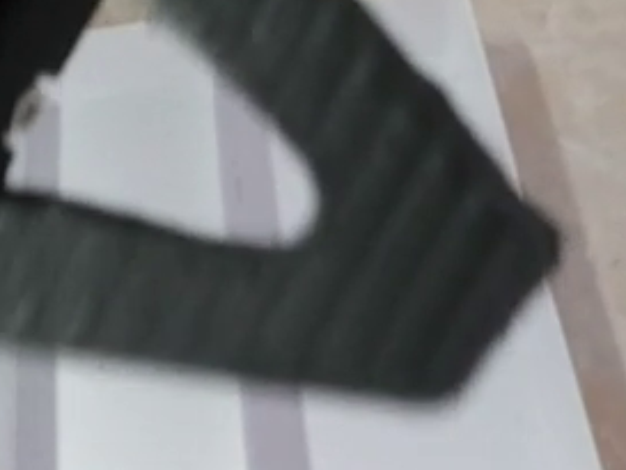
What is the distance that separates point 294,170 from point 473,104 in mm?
76

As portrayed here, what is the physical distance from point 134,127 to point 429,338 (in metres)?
0.41

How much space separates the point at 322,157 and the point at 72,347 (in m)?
0.02

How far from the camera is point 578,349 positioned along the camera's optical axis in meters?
0.39

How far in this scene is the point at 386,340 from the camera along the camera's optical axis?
0.07 metres

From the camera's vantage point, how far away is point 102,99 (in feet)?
1.58

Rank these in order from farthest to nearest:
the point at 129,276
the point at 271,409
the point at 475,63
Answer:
the point at 475,63, the point at 271,409, the point at 129,276

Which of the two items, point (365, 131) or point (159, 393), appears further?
point (159, 393)

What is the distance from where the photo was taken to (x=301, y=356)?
2.92 inches

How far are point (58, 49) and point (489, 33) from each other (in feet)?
1.26

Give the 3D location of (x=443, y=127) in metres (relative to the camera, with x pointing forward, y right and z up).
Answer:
(0.075, 0.008, 0.007)

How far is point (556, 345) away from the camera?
372mm

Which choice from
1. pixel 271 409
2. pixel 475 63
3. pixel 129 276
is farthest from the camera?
pixel 475 63

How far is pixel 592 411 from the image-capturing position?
1.239 ft

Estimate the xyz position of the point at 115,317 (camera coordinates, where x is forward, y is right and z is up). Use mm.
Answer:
(74, -13, -5)

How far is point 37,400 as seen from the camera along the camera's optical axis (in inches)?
15.52

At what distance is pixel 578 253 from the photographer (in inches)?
16.45

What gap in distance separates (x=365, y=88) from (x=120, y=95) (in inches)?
16.47

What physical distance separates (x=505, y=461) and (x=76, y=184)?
0.20m

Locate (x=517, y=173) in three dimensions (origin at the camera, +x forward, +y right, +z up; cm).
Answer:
(44.3, 7.8, 2.4)

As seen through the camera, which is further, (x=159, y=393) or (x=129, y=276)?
(x=159, y=393)

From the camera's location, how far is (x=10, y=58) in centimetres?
12.1
